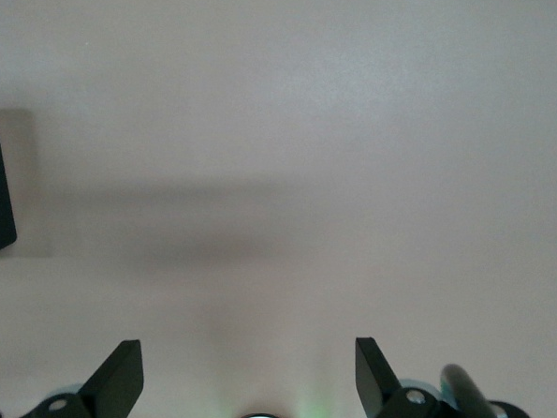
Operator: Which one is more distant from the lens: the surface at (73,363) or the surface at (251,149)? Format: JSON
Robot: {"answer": "surface at (73,363)"}
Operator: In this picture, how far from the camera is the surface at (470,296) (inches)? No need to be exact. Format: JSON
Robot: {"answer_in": 24}
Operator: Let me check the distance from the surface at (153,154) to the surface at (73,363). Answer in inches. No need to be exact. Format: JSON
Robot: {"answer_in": 17}
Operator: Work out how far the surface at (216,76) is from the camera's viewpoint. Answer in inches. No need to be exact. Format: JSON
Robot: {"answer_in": 22}
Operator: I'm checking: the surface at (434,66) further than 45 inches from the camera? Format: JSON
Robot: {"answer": false}
